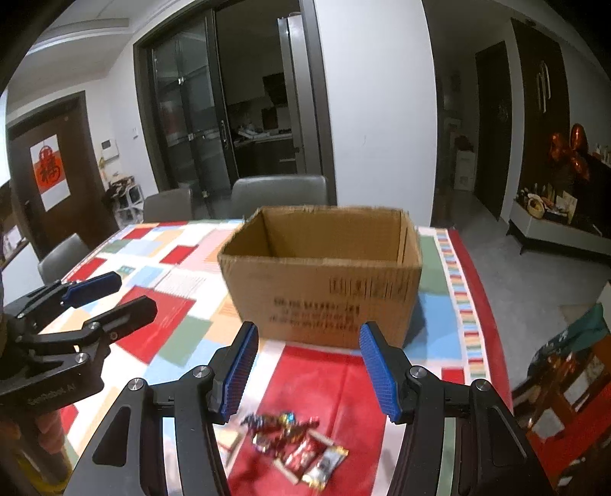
[request] How much greater is the camera distance to the surface at (139, 134) than to the surface at (209, 354)? A rough figure will do. Tell me briefly.
[reply] 110 cm more distance.
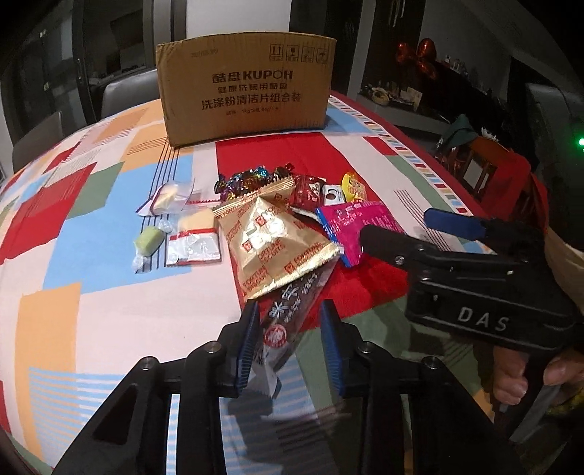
[request] How much greater is the camera distance to the surface at (309, 376) than to the surface at (405, 372)? A rough figure will do. Tell me briefly.
[reply] 5 cm more distance.
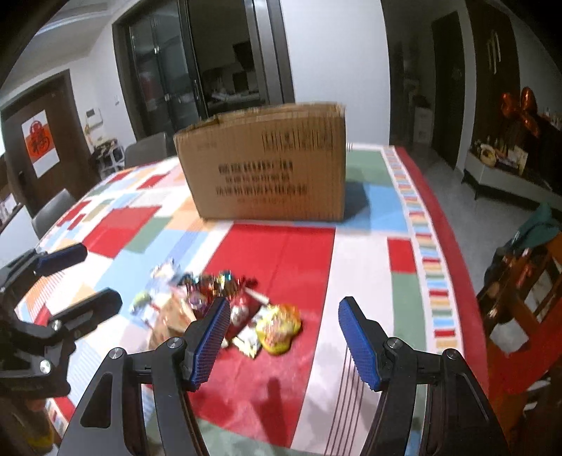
[request] How much greater is the camera distance to the surface at (311, 93) than to the surface at (157, 225)? A rough figure will do. Tell me briefly.
[reply] 72 cm more distance.
